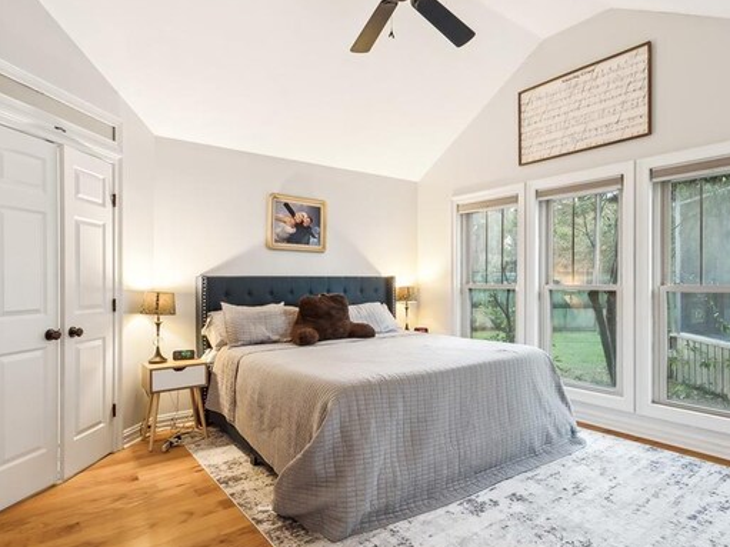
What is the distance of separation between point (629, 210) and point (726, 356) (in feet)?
4.26

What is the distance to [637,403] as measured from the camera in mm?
3480

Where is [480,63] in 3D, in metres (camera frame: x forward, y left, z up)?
(4.22, -1.11, 2.01)

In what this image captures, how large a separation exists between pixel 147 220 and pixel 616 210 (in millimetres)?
3981

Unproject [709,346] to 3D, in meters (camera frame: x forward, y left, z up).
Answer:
(3.26, -2.63, -0.56)

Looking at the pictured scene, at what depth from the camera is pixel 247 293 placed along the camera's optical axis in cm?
428

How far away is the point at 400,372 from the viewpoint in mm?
2504

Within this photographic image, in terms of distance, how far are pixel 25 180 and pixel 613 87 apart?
4.29 meters

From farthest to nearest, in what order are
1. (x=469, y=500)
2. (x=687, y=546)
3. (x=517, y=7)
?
(x=517, y=7) → (x=469, y=500) → (x=687, y=546)

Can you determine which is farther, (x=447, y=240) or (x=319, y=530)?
(x=447, y=240)

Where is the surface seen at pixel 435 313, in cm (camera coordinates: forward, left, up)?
(543, -87, -49)

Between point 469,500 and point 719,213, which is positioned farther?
point 719,213

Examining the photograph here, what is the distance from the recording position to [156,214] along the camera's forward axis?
12.8 ft

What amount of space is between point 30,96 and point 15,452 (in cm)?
203

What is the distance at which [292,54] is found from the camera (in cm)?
357

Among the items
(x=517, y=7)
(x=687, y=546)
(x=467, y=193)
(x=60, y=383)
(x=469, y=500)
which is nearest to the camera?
(x=687, y=546)

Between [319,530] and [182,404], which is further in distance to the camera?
[182,404]

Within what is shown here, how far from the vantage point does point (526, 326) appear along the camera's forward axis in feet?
14.2

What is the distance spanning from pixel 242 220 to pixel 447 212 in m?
2.35

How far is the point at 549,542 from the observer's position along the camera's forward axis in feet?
6.69

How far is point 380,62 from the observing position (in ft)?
12.7

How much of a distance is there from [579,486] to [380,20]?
295 cm

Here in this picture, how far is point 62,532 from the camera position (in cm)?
228
